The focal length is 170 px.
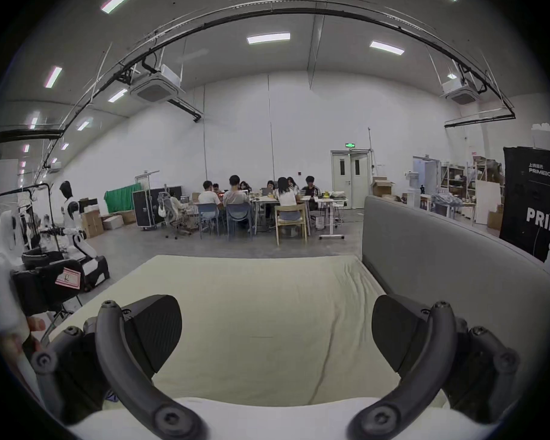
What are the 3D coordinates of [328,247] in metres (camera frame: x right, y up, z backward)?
(0.919, -0.472, -2.809)

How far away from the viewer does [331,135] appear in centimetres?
535.8

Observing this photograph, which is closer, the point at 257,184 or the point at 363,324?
the point at 363,324

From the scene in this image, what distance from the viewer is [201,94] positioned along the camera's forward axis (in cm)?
521.9

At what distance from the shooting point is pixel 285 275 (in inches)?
45.95

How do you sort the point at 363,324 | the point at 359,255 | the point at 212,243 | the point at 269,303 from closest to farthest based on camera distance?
1. the point at 363,324
2. the point at 269,303
3. the point at 359,255
4. the point at 212,243

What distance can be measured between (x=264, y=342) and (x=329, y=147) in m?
6.062

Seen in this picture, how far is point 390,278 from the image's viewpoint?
787 millimetres

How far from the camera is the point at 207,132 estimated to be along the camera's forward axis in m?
5.596

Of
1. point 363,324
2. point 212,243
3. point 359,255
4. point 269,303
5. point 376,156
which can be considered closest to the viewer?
point 363,324

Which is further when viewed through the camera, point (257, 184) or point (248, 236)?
point (257, 184)

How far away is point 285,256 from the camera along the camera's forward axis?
2.610 m

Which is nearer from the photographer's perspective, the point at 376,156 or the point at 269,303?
the point at 269,303

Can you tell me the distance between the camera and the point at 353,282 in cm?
97.2

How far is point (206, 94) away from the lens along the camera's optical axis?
522.1cm

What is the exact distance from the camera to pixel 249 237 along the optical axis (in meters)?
3.592

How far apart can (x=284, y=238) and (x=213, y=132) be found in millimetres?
4900

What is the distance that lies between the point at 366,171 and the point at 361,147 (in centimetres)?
89.9

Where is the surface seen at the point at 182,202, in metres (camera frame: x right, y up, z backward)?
(-2.439, 0.450, -4.107)

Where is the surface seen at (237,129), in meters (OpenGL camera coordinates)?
(-1.336, 3.256, -5.513)

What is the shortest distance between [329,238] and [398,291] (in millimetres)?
2550

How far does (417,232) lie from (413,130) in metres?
7.787

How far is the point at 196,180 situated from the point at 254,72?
4.780m
